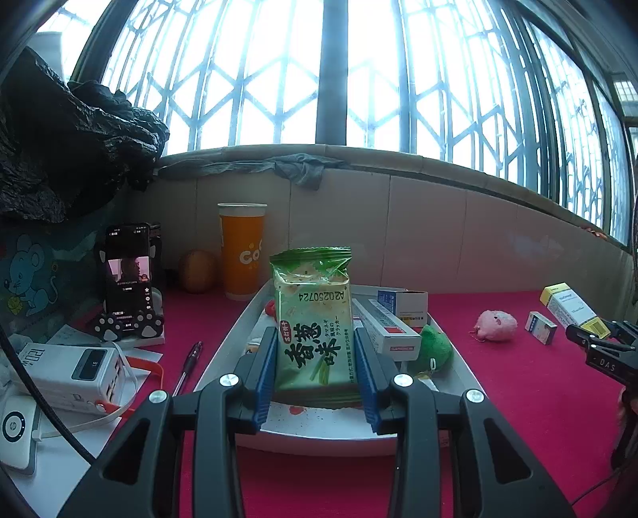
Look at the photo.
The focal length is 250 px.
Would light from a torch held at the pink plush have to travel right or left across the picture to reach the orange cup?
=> left
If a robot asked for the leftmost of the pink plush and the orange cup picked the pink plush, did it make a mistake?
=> yes
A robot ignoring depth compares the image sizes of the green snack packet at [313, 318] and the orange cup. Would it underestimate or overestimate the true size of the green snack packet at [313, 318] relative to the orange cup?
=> overestimate
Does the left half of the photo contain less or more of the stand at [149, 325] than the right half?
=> more
